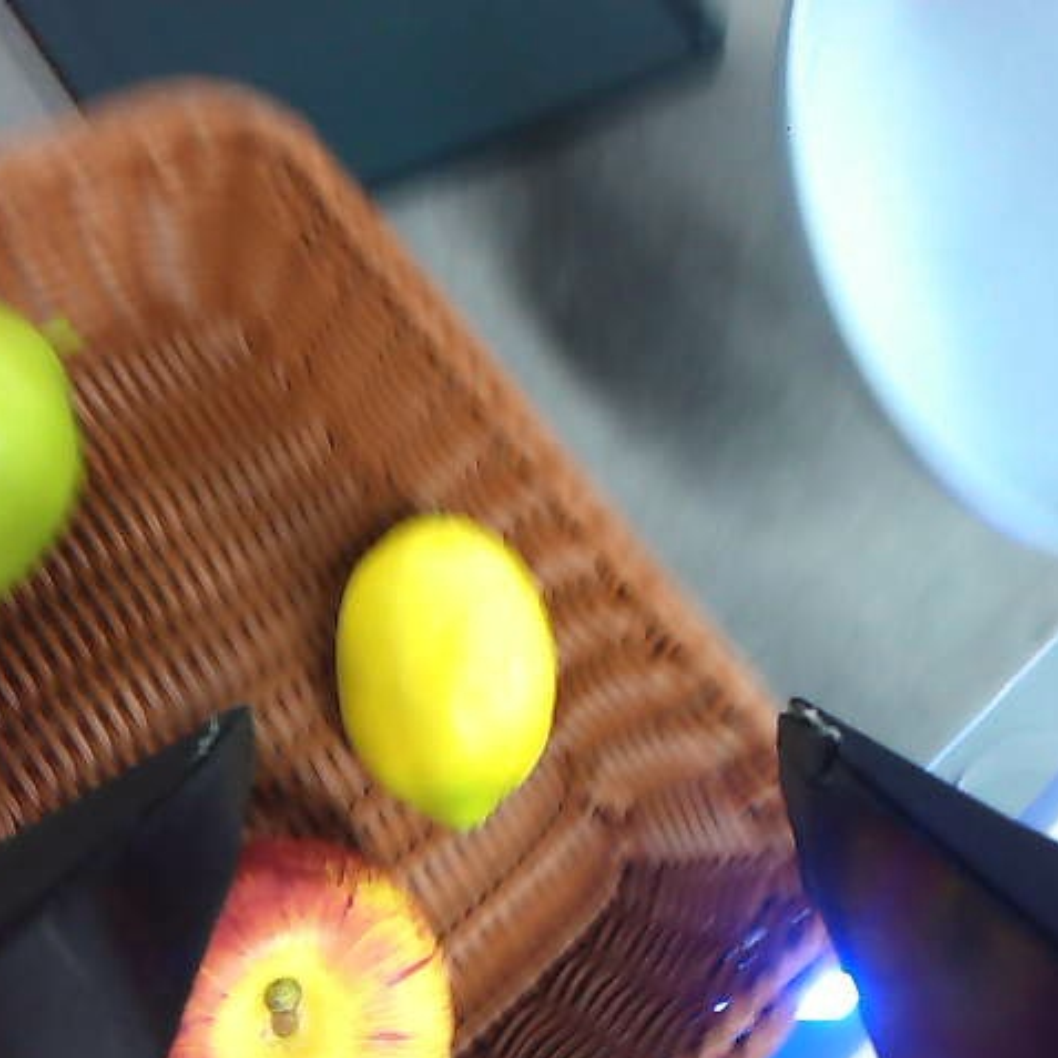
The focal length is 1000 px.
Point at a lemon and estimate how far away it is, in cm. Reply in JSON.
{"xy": [449, 662], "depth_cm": 24.3}
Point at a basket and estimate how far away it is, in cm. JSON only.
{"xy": [282, 442], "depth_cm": 31.2}
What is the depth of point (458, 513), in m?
0.297
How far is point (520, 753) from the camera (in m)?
0.246
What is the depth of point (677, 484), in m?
0.360
